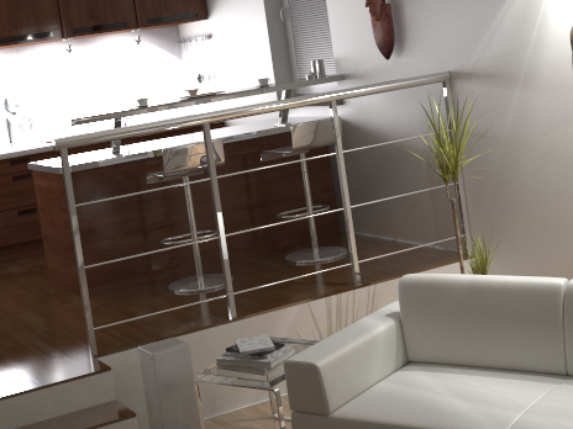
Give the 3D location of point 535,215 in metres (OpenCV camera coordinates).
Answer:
(1.28, -0.01, 5.76)

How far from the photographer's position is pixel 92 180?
6.45 meters

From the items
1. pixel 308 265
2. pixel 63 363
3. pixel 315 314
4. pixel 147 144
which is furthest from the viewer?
pixel 147 144

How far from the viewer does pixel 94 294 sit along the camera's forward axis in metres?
6.51

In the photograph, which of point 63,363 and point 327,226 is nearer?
point 63,363

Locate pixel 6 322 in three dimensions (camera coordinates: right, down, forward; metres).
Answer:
(-1.57, 0.61, 6.08)

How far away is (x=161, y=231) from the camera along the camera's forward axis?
6.70 metres

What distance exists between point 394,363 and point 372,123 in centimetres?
252

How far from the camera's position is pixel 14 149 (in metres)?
8.08

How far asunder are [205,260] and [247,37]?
6.69 feet

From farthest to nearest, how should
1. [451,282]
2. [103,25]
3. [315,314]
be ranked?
[103,25]
[315,314]
[451,282]

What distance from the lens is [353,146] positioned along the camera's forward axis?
23.4ft

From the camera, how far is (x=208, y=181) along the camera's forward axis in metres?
6.83

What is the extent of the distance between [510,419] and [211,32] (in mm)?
5288

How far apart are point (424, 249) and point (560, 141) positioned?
1348mm

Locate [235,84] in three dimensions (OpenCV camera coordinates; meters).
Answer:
(-0.40, -1.02, 8.41)

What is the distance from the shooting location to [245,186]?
6.96m

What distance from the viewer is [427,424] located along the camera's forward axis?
4.04m

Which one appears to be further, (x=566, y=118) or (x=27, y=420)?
(x=566, y=118)

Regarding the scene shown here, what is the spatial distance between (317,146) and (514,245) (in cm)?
130

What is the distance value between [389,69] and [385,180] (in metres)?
0.73

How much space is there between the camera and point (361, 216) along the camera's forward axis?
7.22 metres

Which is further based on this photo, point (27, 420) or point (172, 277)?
point (172, 277)
